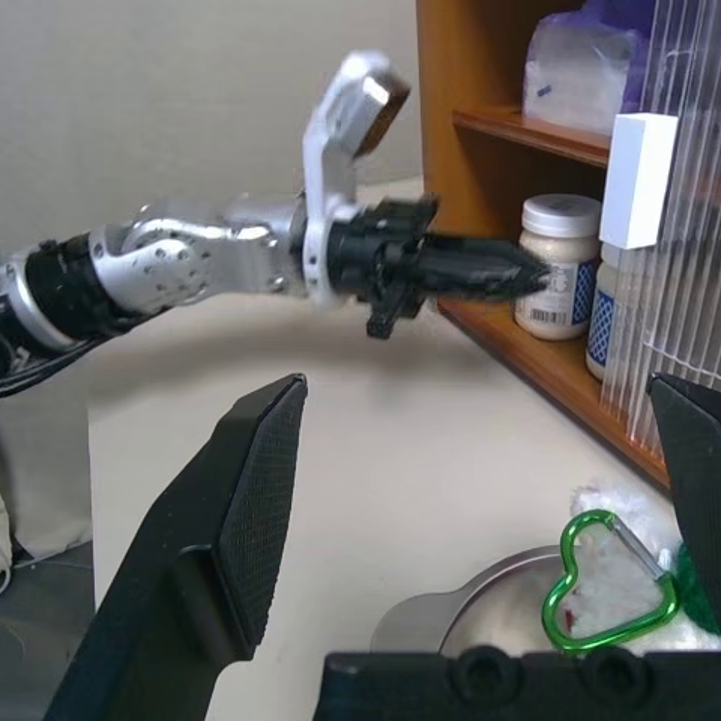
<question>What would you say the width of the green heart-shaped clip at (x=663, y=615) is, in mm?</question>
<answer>The green heart-shaped clip at (x=663, y=615): about 41 mm.</answer>
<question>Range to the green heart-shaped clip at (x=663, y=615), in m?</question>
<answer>Around 0.174 m.</answer>
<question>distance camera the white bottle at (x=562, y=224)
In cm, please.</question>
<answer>I'd estimate 35.5 cm.</answer>
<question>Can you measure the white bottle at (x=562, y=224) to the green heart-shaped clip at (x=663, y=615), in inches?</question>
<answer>Roughly 9.4 in in a straight line.</answer>
